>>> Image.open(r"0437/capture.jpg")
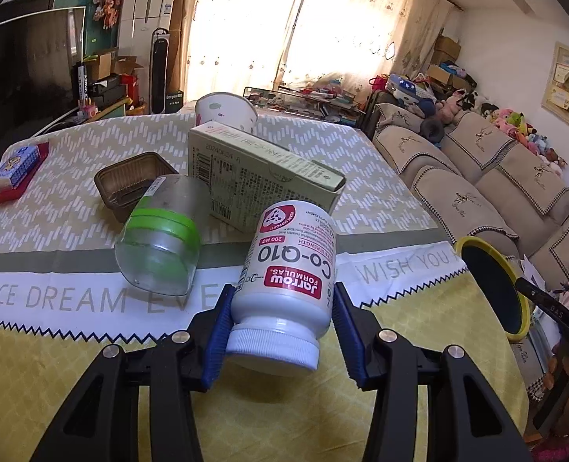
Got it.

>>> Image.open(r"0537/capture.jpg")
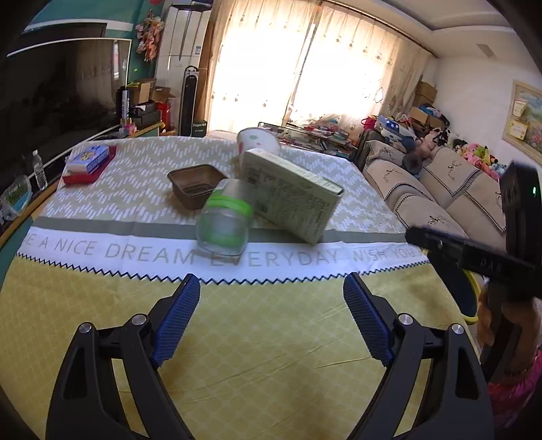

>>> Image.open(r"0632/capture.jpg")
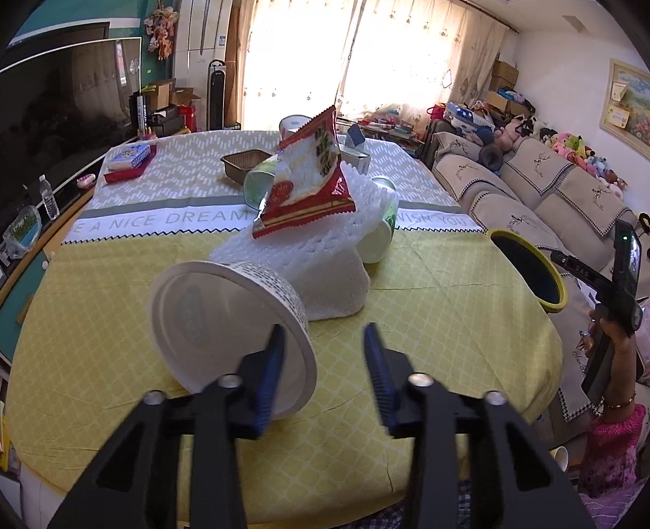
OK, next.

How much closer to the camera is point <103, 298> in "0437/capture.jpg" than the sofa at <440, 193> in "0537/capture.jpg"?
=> 1.362 meters
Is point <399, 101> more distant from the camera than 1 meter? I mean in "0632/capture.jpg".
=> yep
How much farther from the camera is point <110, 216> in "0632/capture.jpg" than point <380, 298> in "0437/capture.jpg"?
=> 0.060 meters
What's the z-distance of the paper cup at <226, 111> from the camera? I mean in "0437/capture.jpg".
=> 0.234 meters
